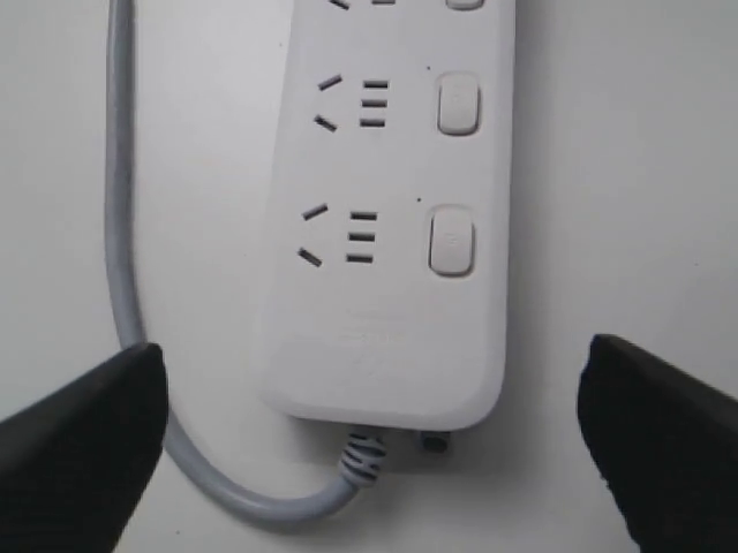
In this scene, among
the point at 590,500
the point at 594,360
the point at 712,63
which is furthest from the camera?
the point at 712,63

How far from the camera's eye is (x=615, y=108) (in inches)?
7.66

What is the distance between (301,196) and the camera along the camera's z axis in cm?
16.2

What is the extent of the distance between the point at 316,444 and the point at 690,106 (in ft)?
0.543

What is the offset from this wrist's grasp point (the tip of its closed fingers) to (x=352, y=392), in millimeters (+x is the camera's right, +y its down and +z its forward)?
(-5, 4, 24)

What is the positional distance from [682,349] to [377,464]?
0.322 ft

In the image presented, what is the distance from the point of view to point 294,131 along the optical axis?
169mm

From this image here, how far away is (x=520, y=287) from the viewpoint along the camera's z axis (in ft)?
0.602

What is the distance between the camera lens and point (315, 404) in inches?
5.70

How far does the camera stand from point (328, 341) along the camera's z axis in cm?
14.8

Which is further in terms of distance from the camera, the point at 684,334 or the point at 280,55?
the point at 280,55

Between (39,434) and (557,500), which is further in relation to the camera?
(557,500)

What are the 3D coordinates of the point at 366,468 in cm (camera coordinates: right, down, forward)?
(0.0, 5.9, 15.6)

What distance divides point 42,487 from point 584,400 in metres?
0.099

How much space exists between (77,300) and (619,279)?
0.183m

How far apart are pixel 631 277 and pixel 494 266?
5.8 centimetres

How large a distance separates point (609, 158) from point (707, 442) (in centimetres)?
12.9

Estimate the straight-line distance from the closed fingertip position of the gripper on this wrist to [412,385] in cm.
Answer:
2.5

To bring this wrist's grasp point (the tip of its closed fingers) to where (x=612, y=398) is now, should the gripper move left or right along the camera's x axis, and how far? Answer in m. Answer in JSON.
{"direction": "right", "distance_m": 0.044}

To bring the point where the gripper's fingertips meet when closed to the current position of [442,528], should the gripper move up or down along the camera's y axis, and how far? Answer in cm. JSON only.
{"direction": "down", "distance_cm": 5.0}

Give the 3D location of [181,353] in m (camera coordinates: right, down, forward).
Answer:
(-0.062, 0.034, 0.192)

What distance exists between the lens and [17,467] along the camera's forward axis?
0.074m

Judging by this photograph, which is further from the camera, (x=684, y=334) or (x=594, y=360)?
(x=684, y=334)

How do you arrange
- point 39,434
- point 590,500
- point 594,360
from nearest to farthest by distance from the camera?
point 39,434
point 594,360
point 590,500

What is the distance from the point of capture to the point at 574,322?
0.586 feet

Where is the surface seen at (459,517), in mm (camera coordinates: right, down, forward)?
(27, 79, 169)

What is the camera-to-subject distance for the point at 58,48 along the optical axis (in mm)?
229
